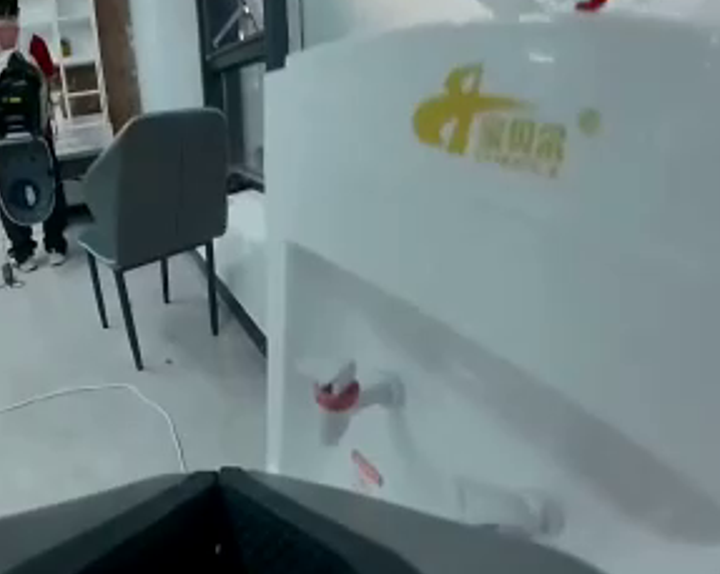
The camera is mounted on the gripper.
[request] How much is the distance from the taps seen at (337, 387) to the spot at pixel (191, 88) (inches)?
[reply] roughly 93.5 inches
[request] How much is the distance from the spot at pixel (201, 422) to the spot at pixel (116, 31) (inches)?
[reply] roughly 123.8 inches
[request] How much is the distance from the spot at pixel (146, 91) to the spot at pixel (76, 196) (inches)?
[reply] roughly 47.7 inches
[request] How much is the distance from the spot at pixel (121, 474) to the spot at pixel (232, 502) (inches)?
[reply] roughly 38.1 inches
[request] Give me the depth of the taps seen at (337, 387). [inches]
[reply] 8.4 inches from the camera.
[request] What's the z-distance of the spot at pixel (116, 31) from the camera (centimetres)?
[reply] 225.1 centimetres, roughly.
